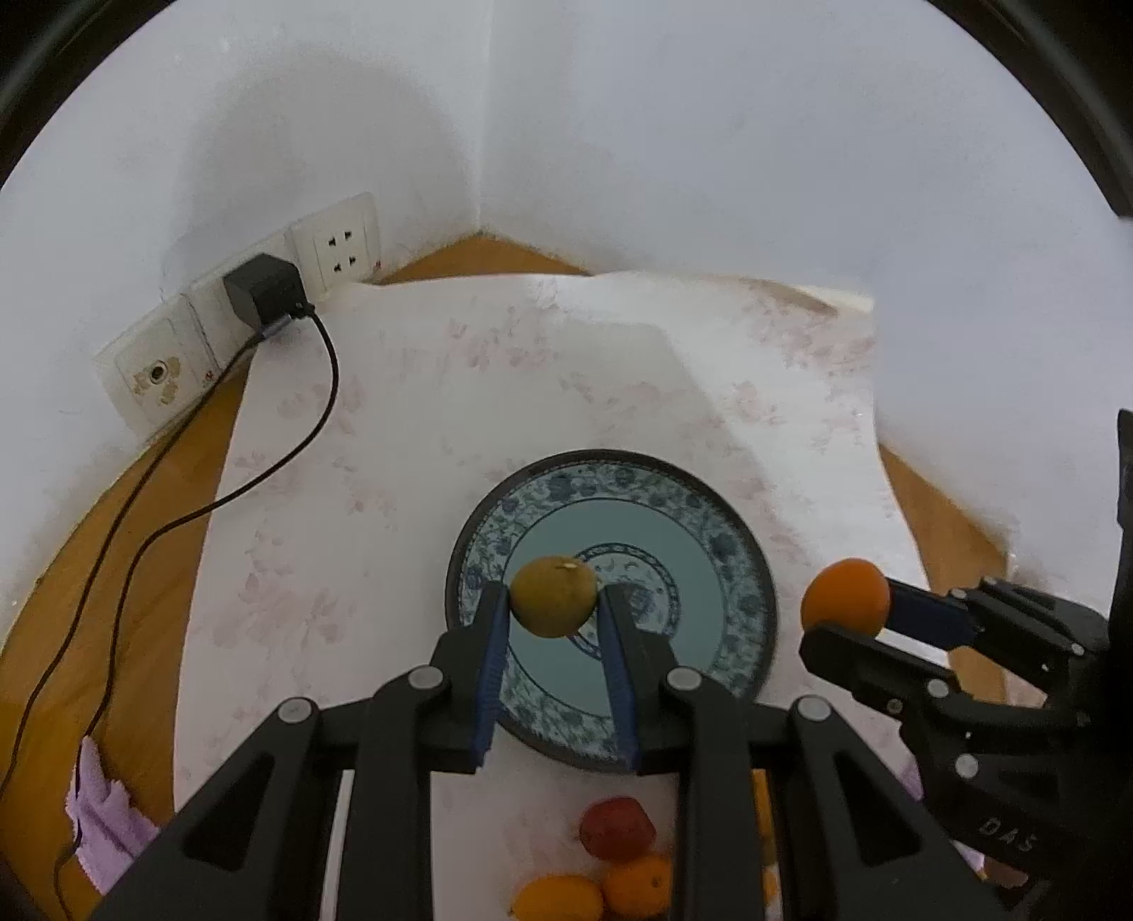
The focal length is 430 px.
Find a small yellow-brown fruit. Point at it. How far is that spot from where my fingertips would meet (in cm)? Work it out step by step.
Where the fingertips would meet: pixel (548, 596), depth ~ 13.1 cm
Small yellow-brown fruit: pixel (552, 589), depth ~ 11.3 cm
Forward = object depth - fingertip depth = 11.3 - 13.1 = -1.8 cm
Right of the fingertips ~ 0.1 cm
Down from the fingertips ~ -0.7 cm
Distance = sqrt(forward**2 + right**2 + down**2) = sqrt((-1.8)**2 + 0.1**2 + (-0.7)**2) = 1.9 cm
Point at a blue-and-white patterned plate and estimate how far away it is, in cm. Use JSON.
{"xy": [646, 526], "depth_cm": 24.7}
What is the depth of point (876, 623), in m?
0.107
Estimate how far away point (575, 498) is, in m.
0.249
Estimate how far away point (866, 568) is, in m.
0.113
